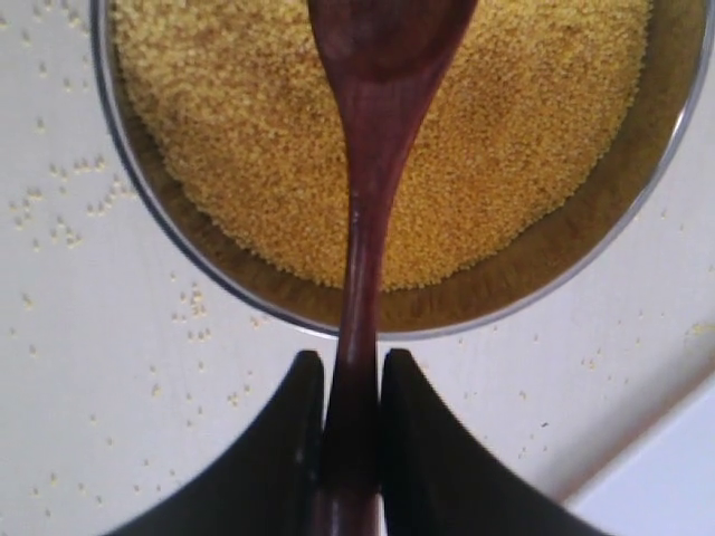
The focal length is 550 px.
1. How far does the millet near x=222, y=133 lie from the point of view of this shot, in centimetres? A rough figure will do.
Roughly 13 cm.
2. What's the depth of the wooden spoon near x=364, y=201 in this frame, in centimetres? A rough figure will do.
Around 11 cm.
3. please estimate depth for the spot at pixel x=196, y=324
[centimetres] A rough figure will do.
The camera is 20 cm from the spot at pixel x=196, y=324.
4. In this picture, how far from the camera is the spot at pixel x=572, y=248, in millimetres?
Around 153 mm.
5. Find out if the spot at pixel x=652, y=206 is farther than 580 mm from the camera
No.
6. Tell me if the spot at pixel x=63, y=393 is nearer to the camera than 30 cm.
Yes.
